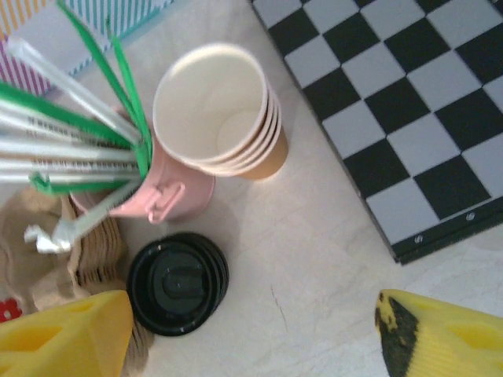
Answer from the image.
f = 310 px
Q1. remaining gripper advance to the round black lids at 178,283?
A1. 0.167 m in the pointing direction.

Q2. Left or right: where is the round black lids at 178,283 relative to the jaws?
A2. It's left for the round black lids at 178,283.

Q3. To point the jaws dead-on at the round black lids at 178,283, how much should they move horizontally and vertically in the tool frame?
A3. Go 0.071 m to the left and 0.149 m down.

